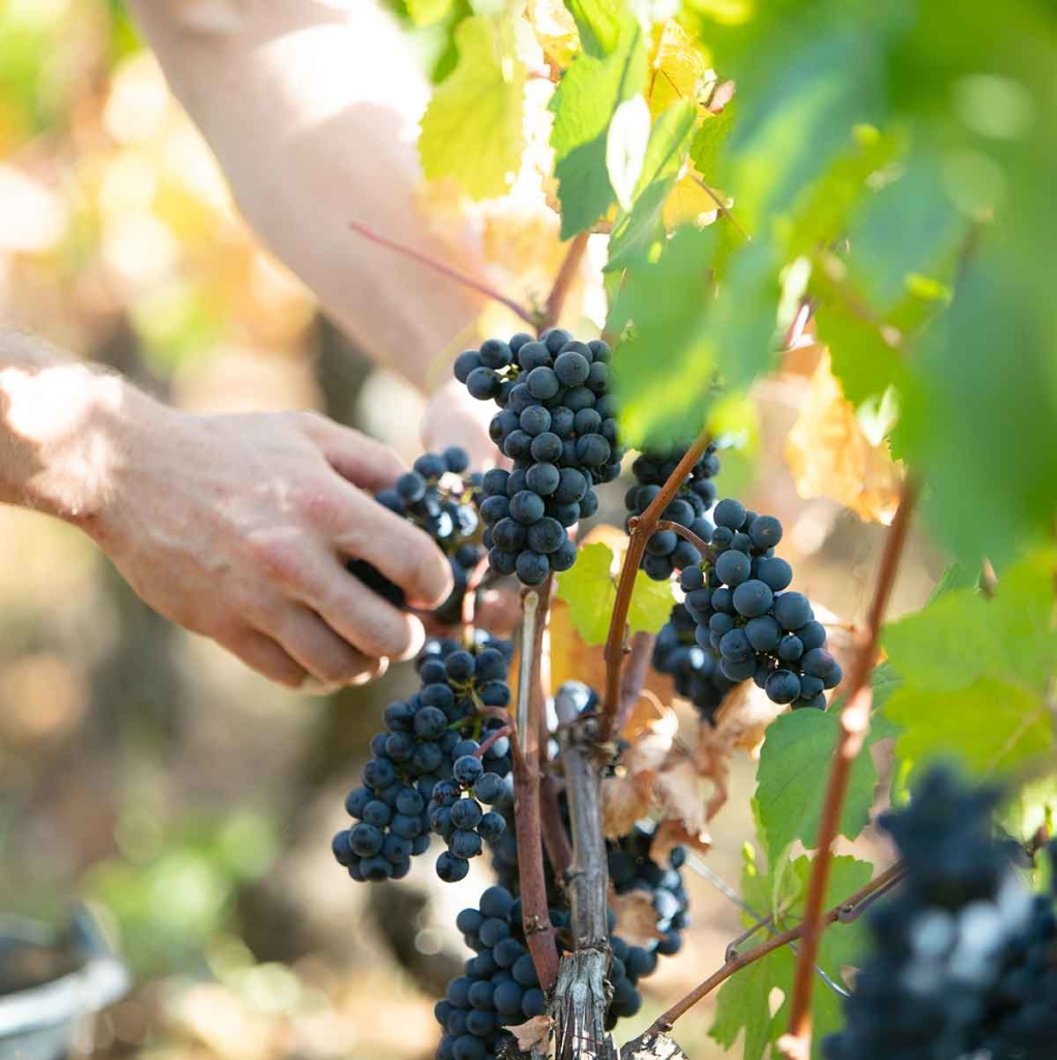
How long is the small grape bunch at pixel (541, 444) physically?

It measures roughly 11.8 centimeters.

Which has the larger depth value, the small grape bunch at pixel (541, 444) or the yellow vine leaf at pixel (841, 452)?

My answer is the yellow vine leaf.

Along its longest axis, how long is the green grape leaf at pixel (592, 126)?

10.2 centimeters end to end.

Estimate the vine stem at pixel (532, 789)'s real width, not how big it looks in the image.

1.1 centimeters or so.

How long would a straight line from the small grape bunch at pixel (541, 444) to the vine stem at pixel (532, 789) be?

Somewhere around 16.8 centimeters.

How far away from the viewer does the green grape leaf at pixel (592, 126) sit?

Approximately 83.0 centimeters.

